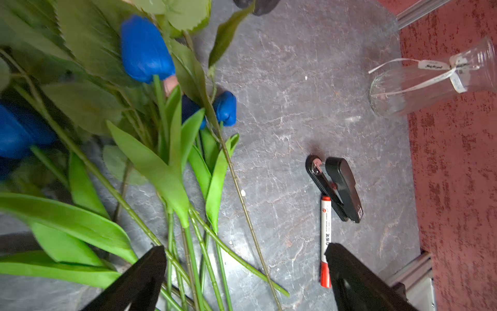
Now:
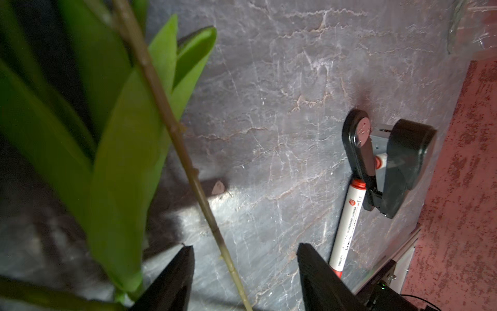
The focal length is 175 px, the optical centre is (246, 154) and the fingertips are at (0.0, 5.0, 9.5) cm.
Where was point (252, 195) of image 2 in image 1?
[258, 198]
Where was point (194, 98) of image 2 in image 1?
[232, 156]
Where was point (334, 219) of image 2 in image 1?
[316, 224]
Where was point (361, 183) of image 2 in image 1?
[327, 197]
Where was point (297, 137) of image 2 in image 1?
[278, 170]
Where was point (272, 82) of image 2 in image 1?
[262, 147]
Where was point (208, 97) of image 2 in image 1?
[237, 156]
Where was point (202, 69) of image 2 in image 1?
[235, 147]
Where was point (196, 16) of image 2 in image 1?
[232, 131]
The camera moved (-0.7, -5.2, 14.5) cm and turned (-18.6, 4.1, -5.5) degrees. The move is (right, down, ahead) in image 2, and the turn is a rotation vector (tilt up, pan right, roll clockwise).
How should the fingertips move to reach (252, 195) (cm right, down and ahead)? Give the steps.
Same point in image 1: (258, 198)
Lens distortion: small
Corrected for the turn = (258, 198) rotated by (18.6, -4.1, 5.5) degrees = (244, 141)
Parallax in y = 141 - 195 = -54 px
Pixels from centre = 141 - 154 = -13 px
Depth = (focal length * move down - pixels from centre * move ahead) / parallax = (175 * (-5.2) - (-13) * 14.5) / (-54) = (-910 - (-188.5)) / (-54) = -721.5 / (-54) = 13.4 cm
Right of the camera: about 0.4 cm
Down from the camera: about 2.9 cm
Offset = (right, down, depth) - fingertips = (0.4, 2.9, 13.4) - (0.0, 5.0, 9.5) = (0.4, -2.1, 3.9) cm
Would the fingertips close on that exact spot? no
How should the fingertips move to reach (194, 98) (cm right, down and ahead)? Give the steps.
Same point in image 1: (232, 156)
Lens distortion: small
Corrected for the turn = (232, 156) rotated by (18.6, -4.1, 5.5) degrees = (221, 95)
Parallax in x = 221 - 194 = 27 px
Pixels from centre = 221 - 246 = -25 px
Depth = (focal length * move right - pixels from centre * move ahead) / parallax = (175 * (-0.7) - (-25) * 14.5) / 27 = (-122.5 - (-362.5)) / 27 = 240 / 27 = 8.9 cm
Right of the camera: about -2.6 cm
Down from the camera: about -2.7 cm
Offset = (right, down, depth) - fingertips = (-2.6, -2.7, 8.9) - (0.0, 5.0, 9.5) = (-2.6, -7.7, -0.6) cm
Would the fingertips close on that exact spot? no
